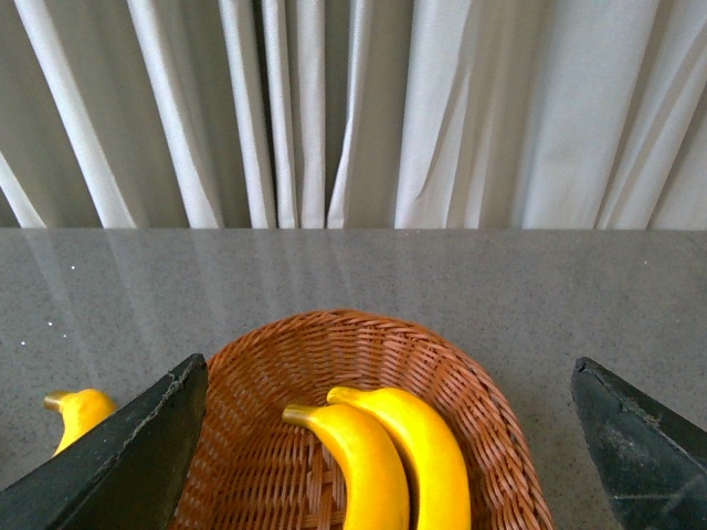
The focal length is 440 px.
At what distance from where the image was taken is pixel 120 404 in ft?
1.275

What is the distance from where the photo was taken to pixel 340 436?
0.299 meters

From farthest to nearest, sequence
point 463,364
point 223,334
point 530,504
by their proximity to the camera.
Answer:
point 223,334 > point 463,364 > point 530,504

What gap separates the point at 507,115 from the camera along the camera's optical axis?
55.5 centimetres

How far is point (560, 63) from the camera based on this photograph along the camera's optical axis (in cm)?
50.9

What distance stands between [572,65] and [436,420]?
440 mm

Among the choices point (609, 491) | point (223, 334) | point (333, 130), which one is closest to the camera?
point (609, 491)

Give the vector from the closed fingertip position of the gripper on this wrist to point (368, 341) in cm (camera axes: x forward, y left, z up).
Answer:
(27.4, -0.5, -3.8)

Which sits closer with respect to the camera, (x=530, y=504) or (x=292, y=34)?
(x=530, y=504)

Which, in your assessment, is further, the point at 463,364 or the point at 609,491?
the point at 463,364

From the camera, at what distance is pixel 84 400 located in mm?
350

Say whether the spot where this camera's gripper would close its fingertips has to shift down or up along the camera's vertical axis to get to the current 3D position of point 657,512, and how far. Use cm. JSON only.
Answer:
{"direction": "down", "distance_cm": 2.0}

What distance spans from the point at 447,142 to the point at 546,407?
0.335 meters

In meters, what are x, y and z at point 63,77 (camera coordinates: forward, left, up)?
(0.541, 0.361, 0.239)

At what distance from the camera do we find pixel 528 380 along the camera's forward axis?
1.304ft

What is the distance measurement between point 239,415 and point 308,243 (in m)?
0.315

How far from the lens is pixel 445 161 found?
56.9 centimetres

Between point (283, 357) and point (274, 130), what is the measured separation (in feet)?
1.067

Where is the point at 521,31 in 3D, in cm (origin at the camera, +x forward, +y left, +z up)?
(49.9, -19.3, 27.3)

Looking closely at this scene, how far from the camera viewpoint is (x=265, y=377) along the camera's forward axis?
0.365 m

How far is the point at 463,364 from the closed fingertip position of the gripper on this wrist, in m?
0.245

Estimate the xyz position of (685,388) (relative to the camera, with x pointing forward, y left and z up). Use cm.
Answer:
(38.7, -29.5, -10.5)

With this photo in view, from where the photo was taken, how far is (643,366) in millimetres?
409

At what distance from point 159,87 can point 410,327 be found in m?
0.439

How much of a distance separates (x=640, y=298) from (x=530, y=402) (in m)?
0.225

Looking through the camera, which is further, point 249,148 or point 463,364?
point 249,148

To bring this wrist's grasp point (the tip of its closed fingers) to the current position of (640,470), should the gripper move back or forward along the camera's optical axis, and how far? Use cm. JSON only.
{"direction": "back", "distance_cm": 2.1}
